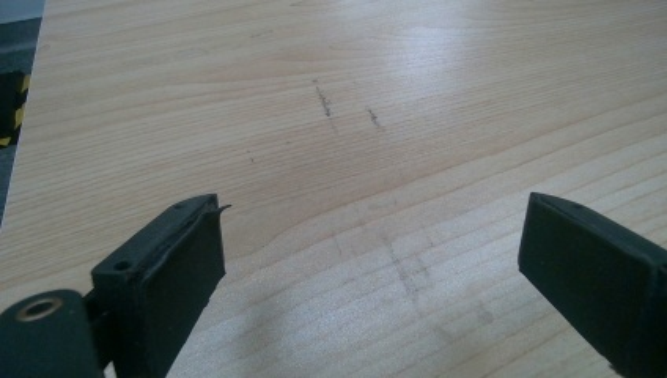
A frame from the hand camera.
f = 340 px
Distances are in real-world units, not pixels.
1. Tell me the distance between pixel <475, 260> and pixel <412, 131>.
Approximately 0.069 meters.
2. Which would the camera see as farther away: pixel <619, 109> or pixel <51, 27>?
Pixel <51, 27>.
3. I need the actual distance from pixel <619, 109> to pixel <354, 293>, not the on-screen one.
Approximately 0.170 meters.
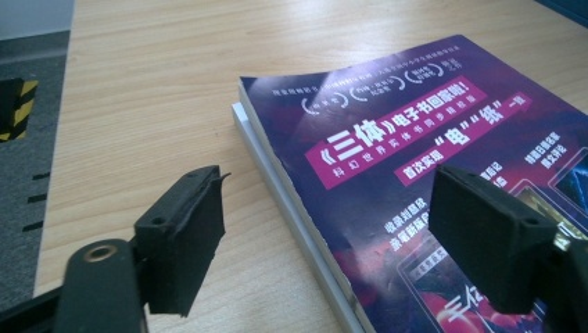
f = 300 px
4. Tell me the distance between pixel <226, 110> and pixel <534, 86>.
Approximately 0.215 meters.
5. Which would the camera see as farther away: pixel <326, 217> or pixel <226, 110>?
Pixel <226, 110>.
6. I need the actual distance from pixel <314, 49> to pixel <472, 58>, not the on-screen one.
Approximately 0.127 meters.
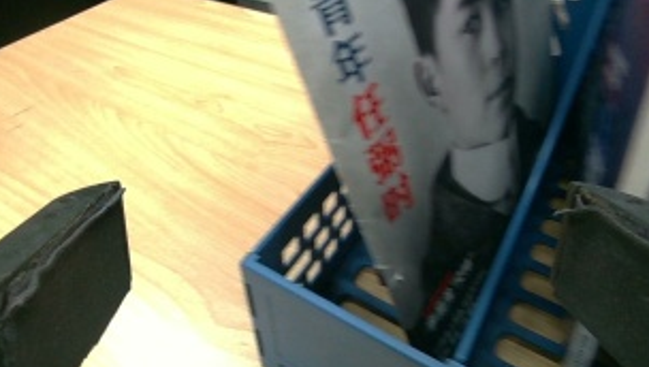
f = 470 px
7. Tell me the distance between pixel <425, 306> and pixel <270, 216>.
Approximately 0.134 meters.
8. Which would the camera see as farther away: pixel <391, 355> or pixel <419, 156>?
Pixel <419, 156>.
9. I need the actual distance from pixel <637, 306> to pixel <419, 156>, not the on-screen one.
Approximately 0.124 meters.
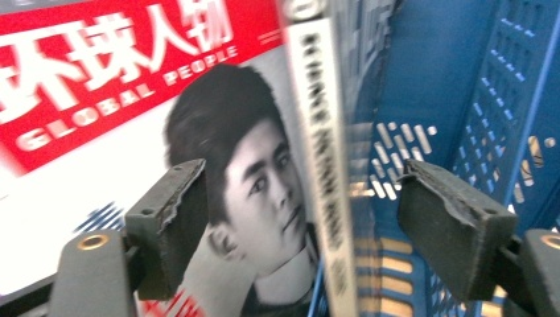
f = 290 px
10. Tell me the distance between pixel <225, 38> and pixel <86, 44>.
Approximately 0.077 meters.
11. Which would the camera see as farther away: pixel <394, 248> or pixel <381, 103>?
Pixel <394, 248>.
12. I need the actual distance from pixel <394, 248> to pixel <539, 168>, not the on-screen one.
Approximately 0.145 meters.
